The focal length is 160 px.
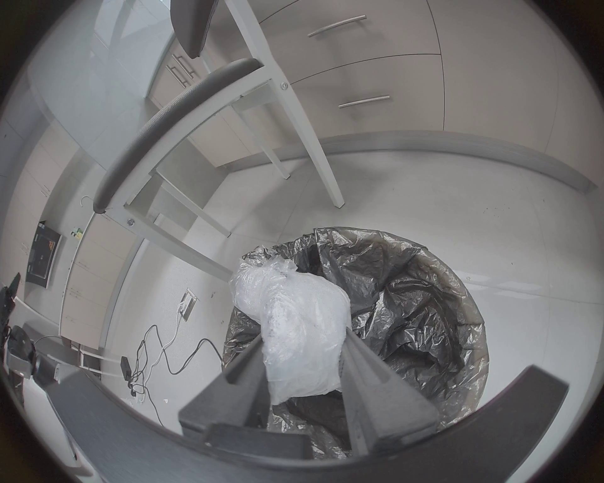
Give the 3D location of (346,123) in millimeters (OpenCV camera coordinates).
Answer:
(148, -393, 460)

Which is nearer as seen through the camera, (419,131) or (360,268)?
(360,268)

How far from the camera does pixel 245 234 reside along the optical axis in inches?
24.93

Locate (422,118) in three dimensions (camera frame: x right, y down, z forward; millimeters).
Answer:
(346, -354, 327)

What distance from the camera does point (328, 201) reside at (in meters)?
0.527

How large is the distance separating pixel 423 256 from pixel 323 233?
0.094 m

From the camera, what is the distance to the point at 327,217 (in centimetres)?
49.4

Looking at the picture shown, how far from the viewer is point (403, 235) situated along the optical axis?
1.198 ft

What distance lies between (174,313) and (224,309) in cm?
37.4

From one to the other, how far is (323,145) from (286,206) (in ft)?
1.058

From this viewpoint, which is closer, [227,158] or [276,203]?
[276,203]

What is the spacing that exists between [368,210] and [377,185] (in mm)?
108

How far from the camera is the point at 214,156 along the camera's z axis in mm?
889

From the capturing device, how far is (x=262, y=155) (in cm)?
82.7

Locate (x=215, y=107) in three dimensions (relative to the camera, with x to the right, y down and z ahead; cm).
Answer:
(-13.3, -20.6, 18.7)

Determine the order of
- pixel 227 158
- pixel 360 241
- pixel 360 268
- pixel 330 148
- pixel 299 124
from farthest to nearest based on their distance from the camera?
pixel 227 158, pixel 330 148, pixel 299 124, pixel 360 268, pixel 360 241

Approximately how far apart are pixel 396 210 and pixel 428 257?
0.353 meters

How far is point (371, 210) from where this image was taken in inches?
17.29

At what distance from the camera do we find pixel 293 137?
593mm

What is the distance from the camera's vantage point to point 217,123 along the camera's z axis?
631mm

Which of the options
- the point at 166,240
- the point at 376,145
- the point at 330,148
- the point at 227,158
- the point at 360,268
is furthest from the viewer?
the point at 227,158

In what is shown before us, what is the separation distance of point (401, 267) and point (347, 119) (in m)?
0.520

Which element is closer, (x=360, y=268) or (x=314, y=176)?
(x=360, y=268)
